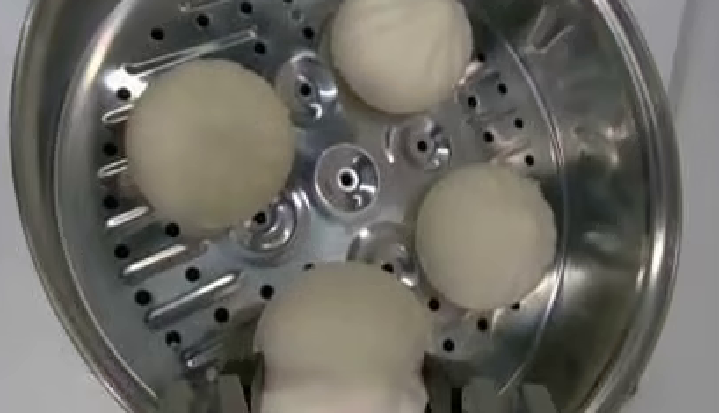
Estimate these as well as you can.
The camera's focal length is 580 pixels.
Does the steamer floor at (347, 180) fall at a range of less than 10 cm from the camera?
No.

Does the point at (319, 157) fall at a range of less than 70 cm from the camera?
Yes.

Does the point at (99, 318) fall at a range of less than 13 cm from the camera?
No.

Does the point at (141, 111) fall at a range of less than 40 cm from the camera?
Yes.

